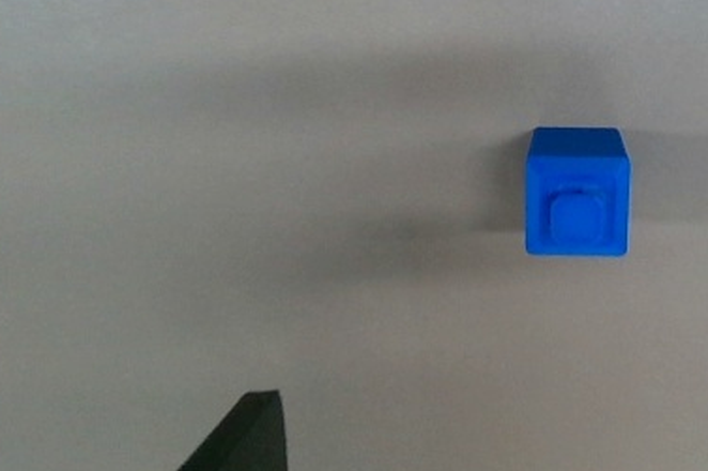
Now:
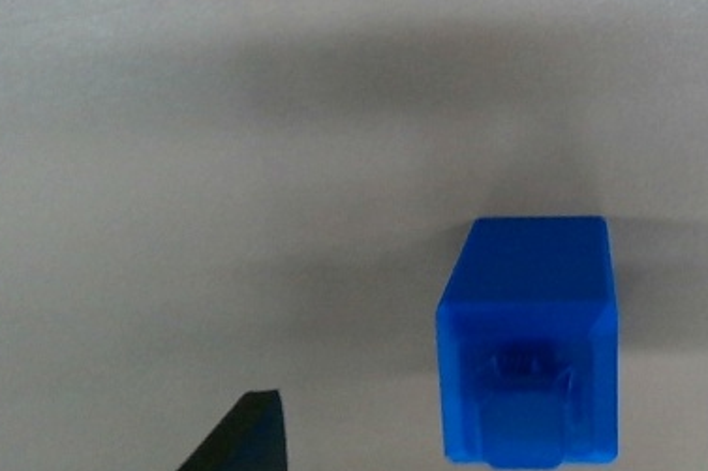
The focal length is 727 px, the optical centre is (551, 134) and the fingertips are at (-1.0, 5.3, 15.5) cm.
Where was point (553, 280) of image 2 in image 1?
[592, 150]
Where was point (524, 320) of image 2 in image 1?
[577, 166]
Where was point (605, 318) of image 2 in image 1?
[624, 165]
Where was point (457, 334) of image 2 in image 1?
[538, 173]
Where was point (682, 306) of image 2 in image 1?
[666, 189]
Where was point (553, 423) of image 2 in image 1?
[593, 219]
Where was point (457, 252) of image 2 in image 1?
[527, 145]
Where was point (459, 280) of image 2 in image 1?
[535, 150]
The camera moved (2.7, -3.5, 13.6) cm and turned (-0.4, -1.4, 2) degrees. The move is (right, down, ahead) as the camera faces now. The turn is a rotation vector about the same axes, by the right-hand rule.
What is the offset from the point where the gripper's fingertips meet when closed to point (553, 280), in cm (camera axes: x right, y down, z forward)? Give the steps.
Match in image 1: (592, 150)
Lens distortion: small
Without the rotation = (592, 150) rotated by (0.4, 1.4, -2) degrees = (610, 143)
Shift in y = 143 − 280 = -137 px
Pixels from centre = 143 − 134 = 9 px
Depth = (focal length × move down − pixels from centre × move ahead) / shift = (727 × (-3.5) − 9 × 13.6) / (-137) = (-2544.5 − 122.4) / (-137) = -2666.9 / (-137) = 19.5 cm
Right of the camera = (x − centre x) × depth / focal length = (553 − 551) × 19.5 / 727 = 0.1 cm
Down from the camera = (y − centre y) × depth / focal length = (280 − 134) × 19.5 / 727 = 3.9 cm
From the fingertips = (right, down, depth) − fingertips = (0.1, 3.9, 19.5) − (-1.0, 5.3, 15.5) = (1.1, -1.4, 4.0) cm
Between the fingers? no
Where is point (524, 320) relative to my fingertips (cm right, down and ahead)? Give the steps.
Match in image 1: (577, 166)
Lens distortion: small
Without the rotation = (577, 166) rotated by (0.4, 1.4, -2) degrees = (596, 160)
Shift in y = 160 − 320 = -160 px
Pixels from centre = 160 − 134 = 26 px
Depth = (focal length × move down − pixels from centre × move ahead) / shift = (727 × (-3.5) − 26 × 13.6) / (-160) = (-2544.5 − 353.6) / (-160) = -2898.1 / (-160) = 18.1 cm
Right of the camera = (x − centre x) × depth / focal length = (524 − 551) × 18.1 / 727 = -0.7 cm
Down from the camera = (y − centre y) × depth / focal length = (320 − 134) × 18.1 / 727 = 4.6 cm
From the fingertips = (right, down, depth) − fingertips = (-0.7, 4.6, 18.1) − (-1.0, 5.3, 15.5) = (0.3, -0.7, 2.6) cm
Between the fingers? no
